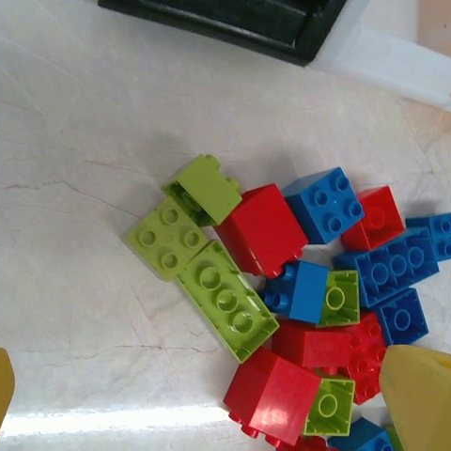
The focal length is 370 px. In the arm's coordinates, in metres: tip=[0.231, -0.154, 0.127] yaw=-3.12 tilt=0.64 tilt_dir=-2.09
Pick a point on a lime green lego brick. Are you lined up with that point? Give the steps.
Lime green lego brick: at (165, 239)
Spot straight below the gripper: (120, 310)
Gap right in the image ≈ 0.020 m
Gap up in the image ≈ 0.038 m
Image right, in the arm's axes = (cos(yaw), sin(yaw)) = (cos(-3.12), sin(-3.12)) = (-1.000, -0.022)
Image up, in the arm's axes = (-sin(yaw), cos(yaw)) = (0.022, -1.000)
Move = gap right * image right + gap up * image up = 0.020 * (-1.000, -0.022) + 0.038 * (0.022, -1.000) = (-0.019, -0.038) m
Goal = tip + move = (0.231, -0.154) + (-0.019, -0.038) = (0.212, -0.192) m
Length of the move = sqrt((-0.019)^2 + (-0.038)^2) = 0.042 m
Lined up (within 0.02 m)? 0.042 >= 0.02, so no
